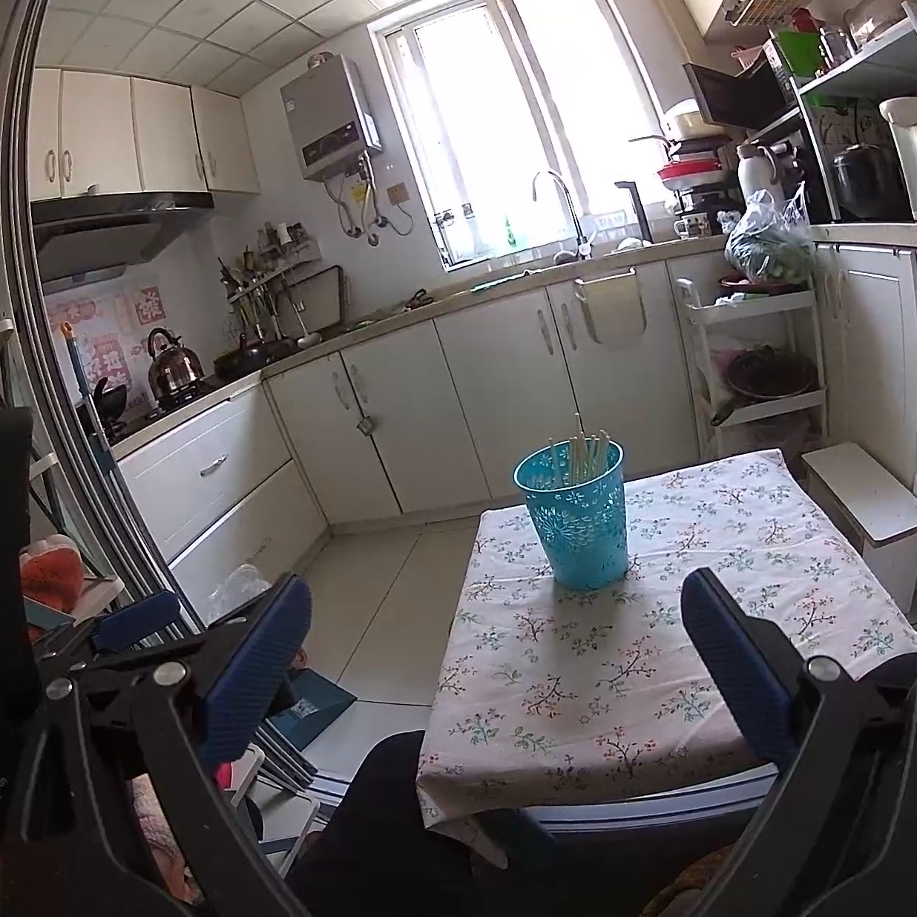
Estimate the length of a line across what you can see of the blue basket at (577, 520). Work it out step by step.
True span ≈ 11.1 cm
Edge pixels: (533, 522), (625, 513)
Span in the image = √((625 − 533)² + (522 − 513)²) = 92 px
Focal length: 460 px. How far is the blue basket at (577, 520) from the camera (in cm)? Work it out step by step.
Distance from the camera = focal length × true span / span in the image = 460 × 11.1 / 92 = 55.5 cm
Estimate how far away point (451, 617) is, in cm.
122.6
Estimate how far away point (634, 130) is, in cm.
152.1
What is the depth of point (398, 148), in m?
1.652
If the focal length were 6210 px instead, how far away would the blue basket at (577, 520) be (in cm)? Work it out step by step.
Distance from the camera = focal length × true span / span in the image = 6210 × 11.1 / 92 = 749.2 cm
